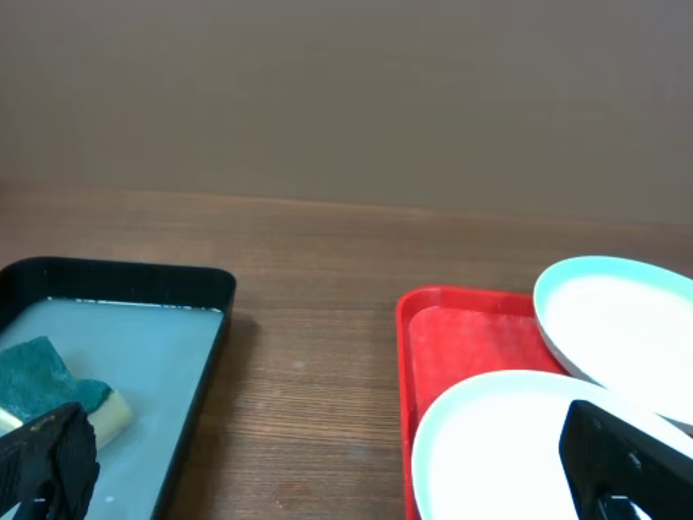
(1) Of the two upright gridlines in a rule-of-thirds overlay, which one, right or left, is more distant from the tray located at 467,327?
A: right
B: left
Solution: B
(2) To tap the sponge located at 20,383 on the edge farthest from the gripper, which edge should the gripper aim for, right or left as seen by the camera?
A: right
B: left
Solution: B
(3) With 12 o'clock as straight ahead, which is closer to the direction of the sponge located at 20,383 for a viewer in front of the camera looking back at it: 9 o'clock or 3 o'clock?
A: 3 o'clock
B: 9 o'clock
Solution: A
